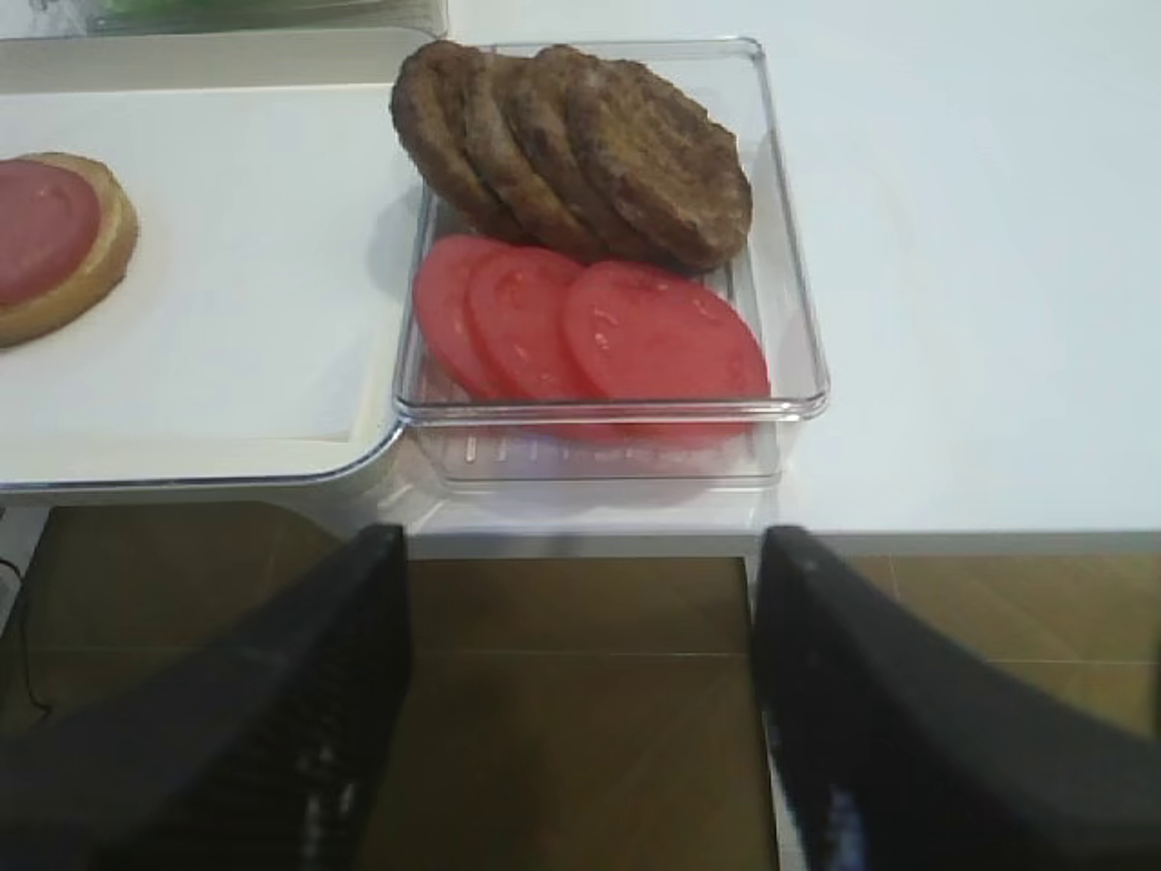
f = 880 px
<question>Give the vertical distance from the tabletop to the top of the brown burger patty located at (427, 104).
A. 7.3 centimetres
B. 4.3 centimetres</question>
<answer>A</answer>
